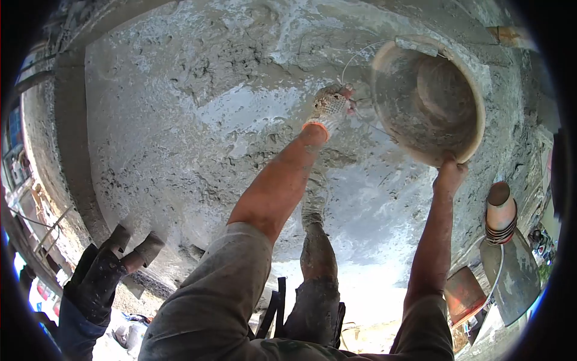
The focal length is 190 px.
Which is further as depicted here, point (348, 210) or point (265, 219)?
point (348, 210)

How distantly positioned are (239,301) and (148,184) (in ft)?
2.58

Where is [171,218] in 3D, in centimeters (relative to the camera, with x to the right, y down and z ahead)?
(-55.0, 20.6, 77.0)

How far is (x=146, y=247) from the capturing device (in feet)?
2.30

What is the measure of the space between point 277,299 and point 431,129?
0.61 meters

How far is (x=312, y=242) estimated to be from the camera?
1.806 ft

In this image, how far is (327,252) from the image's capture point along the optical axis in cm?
48.2

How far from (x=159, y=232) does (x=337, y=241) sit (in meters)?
0.94

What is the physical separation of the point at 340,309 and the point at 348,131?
512mm

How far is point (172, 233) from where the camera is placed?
32.10 inches

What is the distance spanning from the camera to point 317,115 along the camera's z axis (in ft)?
1.06

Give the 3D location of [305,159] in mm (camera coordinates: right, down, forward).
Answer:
(36, -26, 299)

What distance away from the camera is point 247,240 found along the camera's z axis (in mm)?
206

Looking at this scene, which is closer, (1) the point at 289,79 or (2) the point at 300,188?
(2) the point at 300,188

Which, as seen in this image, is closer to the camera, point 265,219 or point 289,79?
point 265,219

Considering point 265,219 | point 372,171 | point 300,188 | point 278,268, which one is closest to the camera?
point 265,219

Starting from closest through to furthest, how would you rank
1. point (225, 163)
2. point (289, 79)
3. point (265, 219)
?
point (265, 219) < point (289, 79) < point (225, 163)

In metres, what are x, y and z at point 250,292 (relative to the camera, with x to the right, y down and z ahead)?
(-0.035, 0.122, 0.164)

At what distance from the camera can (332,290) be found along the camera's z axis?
34.5 centimetres

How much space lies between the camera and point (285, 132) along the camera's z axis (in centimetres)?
59.2

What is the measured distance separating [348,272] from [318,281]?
73.3cm

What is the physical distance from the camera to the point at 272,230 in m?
0.26

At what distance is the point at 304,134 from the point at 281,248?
2.224 feet
